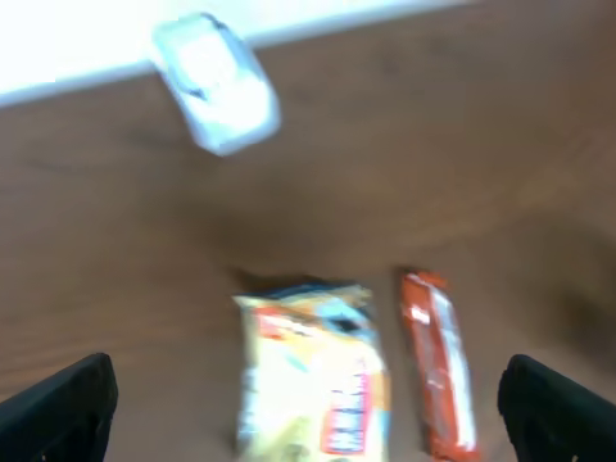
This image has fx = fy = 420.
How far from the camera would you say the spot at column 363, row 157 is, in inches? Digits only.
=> 19.2
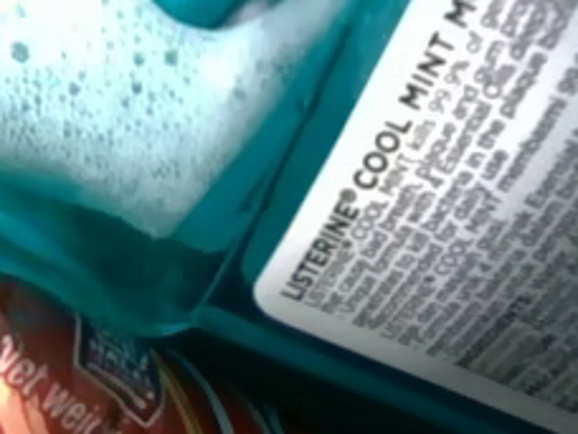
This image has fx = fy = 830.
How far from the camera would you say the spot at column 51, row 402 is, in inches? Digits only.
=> 2.1
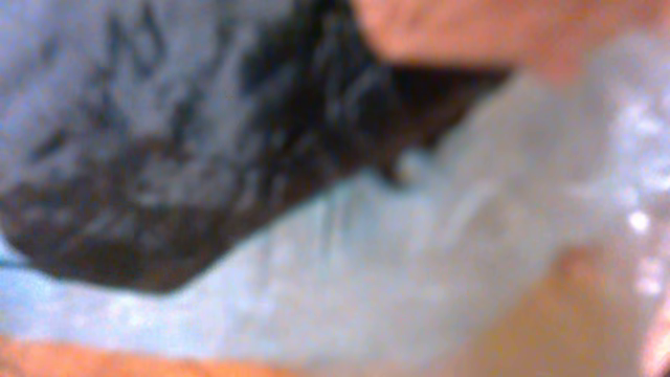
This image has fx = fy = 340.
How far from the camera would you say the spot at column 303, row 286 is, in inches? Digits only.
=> 7.4
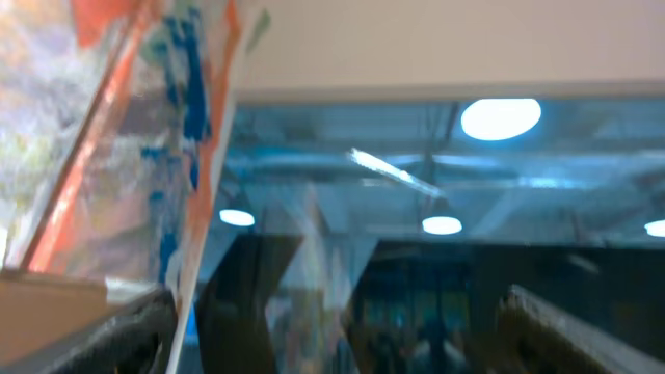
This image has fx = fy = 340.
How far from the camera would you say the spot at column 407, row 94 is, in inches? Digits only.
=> 42.6
